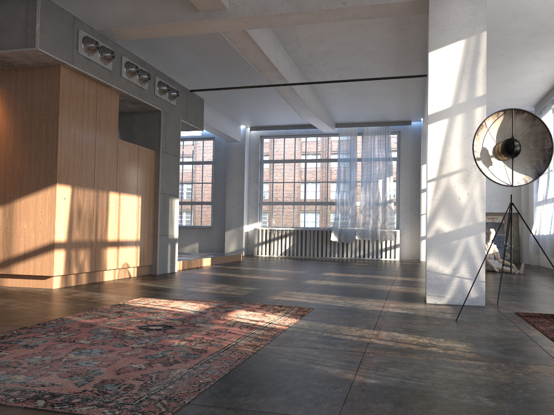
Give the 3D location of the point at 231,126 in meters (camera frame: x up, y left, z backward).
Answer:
(2.66, 1.90, -13.89)

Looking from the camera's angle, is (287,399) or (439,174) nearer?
(287,399)

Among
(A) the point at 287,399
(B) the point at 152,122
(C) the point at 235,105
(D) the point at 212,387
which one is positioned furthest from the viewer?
(C) the point at 235,105

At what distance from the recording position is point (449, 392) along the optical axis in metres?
2.21

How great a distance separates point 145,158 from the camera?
7.63m

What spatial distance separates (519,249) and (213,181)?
921 centimetres

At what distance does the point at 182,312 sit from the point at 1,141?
3.69 m

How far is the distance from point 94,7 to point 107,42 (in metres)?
0.46

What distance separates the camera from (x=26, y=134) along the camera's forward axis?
5.87m

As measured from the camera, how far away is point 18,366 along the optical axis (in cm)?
248

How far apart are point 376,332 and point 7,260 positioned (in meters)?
4.75

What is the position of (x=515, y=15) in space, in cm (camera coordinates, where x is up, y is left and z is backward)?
(297, -320, -702)

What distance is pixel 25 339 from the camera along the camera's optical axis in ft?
10.1

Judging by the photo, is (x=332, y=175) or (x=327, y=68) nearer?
(x=327, y=68)

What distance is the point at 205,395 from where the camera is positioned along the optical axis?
2.10 meters

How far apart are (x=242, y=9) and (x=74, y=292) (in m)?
3.91

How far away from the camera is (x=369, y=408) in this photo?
1978mm

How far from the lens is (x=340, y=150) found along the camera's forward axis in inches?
555

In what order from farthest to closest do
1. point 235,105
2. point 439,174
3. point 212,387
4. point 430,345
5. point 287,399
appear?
1. point 235,105
2. point 439,174
3. point 430,345
4. point 212,387
5. point 287,399

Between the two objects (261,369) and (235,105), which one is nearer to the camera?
(261,369)

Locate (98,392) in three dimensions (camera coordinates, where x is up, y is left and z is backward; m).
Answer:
(-0.77, 0.87, -2.11)

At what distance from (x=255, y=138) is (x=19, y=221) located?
9.75m

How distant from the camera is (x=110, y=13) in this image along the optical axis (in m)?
6.30
